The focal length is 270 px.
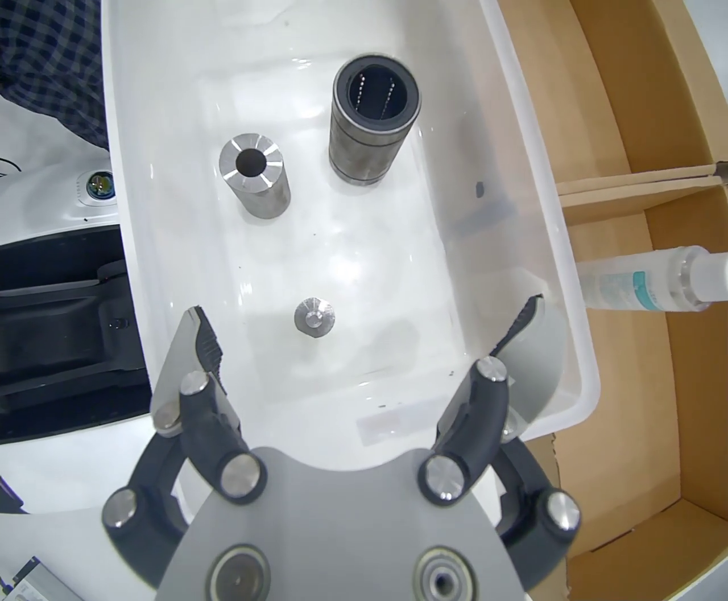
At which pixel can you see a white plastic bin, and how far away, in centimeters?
(528, 142), 12.9 centimeters

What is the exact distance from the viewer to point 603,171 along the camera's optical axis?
239 millimetres

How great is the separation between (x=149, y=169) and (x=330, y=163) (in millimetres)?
123

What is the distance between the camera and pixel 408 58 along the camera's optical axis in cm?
21.6

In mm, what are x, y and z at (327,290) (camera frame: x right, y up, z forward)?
(-21, -2, 212)

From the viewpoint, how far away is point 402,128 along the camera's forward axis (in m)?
0.151

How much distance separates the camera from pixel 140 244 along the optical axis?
12.0 cm

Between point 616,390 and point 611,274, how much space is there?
133 millimetres

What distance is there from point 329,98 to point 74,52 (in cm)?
36.2

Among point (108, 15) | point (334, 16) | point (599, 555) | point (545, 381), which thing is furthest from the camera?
point (599, 555)

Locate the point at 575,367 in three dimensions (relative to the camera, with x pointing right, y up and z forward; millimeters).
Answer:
(111, -40, 129)

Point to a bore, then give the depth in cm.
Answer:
[255, 171], 17.2 cm

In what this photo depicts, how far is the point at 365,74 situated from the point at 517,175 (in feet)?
0.342

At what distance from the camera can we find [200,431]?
7.0 cm

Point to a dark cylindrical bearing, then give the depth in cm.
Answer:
(371, 130), 14.8 cm

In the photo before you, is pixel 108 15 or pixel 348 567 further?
pixel 108 15

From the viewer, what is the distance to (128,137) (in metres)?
0.124

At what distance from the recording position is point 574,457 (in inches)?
8.76

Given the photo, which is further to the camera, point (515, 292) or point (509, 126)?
point (515, 292)

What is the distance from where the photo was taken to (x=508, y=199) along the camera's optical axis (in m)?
0.149

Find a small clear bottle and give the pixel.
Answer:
(642, 280)
